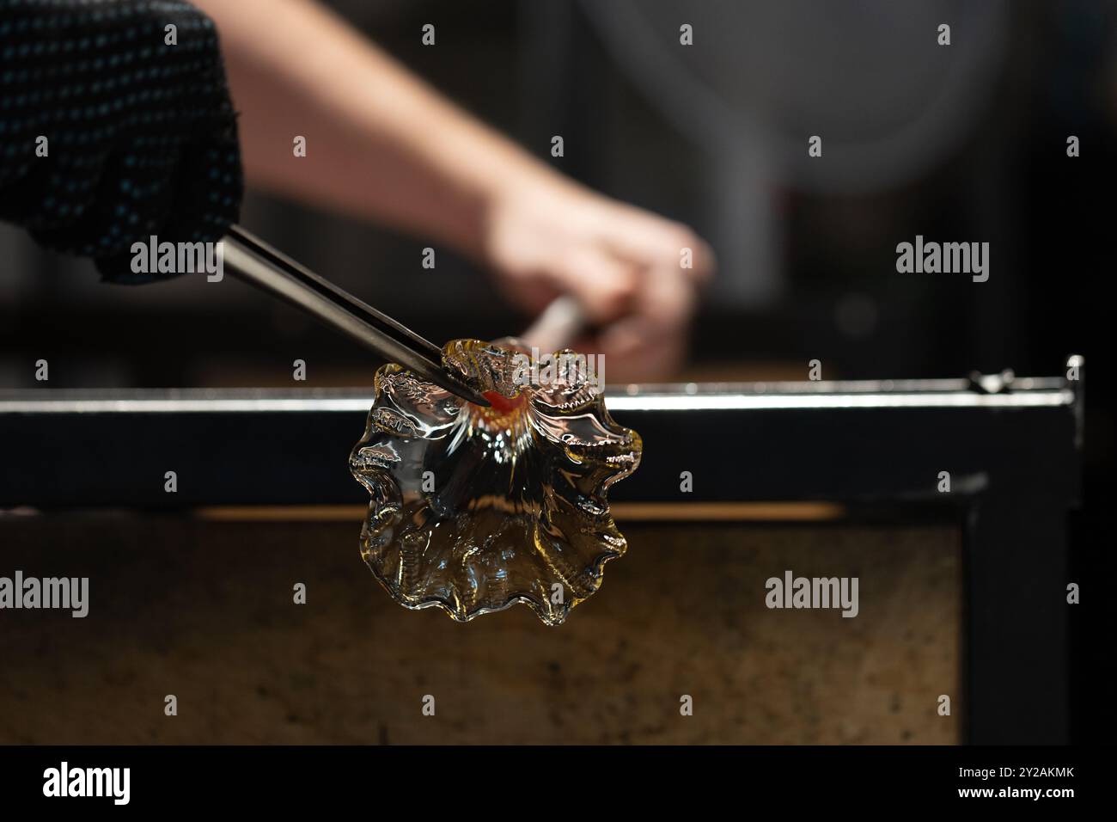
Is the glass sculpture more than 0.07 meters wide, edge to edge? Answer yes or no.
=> Yes.
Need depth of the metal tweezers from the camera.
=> In this image, the depth of the metal tweezers is roughly 0.60 meters.
